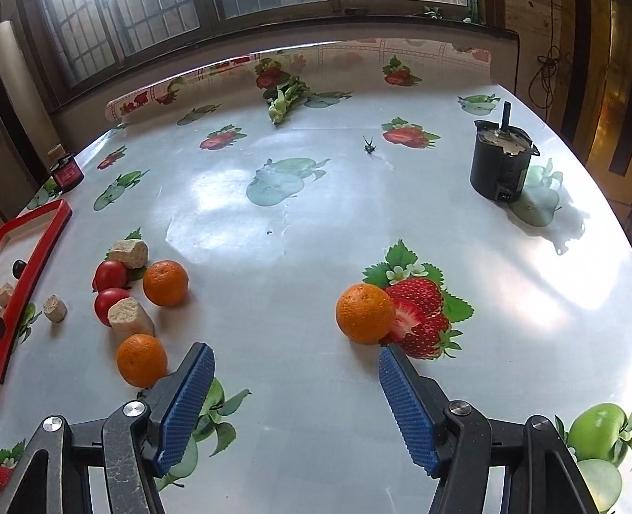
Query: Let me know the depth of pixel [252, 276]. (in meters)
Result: 0.227 meters.
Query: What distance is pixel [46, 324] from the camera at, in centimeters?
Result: 21.5 centimeters.
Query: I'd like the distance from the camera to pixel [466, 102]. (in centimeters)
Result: 42.4 centimeters.
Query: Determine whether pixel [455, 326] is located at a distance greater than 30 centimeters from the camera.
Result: No.
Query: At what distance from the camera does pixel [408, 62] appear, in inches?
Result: 20.0 inches.
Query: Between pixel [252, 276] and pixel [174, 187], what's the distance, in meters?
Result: 0.196 meters.
